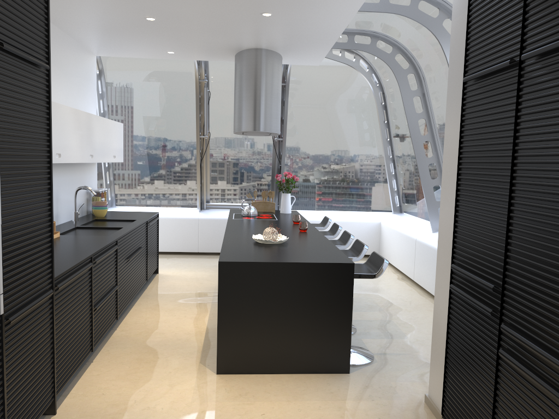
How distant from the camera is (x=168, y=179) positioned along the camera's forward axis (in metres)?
8.23

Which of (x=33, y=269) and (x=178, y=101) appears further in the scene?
(x=178, y=101)

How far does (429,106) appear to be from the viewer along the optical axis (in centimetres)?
620

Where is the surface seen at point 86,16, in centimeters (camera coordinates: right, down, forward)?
(-182, -182, 458)

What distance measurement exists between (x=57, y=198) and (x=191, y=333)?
2080 mm

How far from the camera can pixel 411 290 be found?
6188 mm

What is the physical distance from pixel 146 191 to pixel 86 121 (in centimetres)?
343

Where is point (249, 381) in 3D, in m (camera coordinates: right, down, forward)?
(-0.22, 1.25, 3.50)

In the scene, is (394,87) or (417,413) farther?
(394,87)

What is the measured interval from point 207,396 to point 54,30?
3.95m

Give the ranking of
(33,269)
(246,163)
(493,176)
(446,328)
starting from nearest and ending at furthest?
(493,176)
(33,269)
(446,328)
(246,163)

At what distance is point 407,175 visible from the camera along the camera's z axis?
7867mm

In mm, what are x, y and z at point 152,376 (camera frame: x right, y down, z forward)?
(-929, 1221, 3543)

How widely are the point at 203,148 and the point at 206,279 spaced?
8.36ft

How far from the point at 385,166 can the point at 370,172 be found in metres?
0.34

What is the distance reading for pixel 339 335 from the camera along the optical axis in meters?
3.64

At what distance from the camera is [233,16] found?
4439 millimetres

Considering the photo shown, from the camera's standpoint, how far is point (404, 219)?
784 cm

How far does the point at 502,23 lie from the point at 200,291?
4.46 metres

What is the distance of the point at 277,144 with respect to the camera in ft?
26.0

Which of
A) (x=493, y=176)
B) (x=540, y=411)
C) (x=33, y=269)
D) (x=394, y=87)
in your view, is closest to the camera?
(x=540, y=411)

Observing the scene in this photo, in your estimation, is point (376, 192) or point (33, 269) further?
point (376, 192)

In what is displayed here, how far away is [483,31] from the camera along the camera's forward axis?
2.59 meters
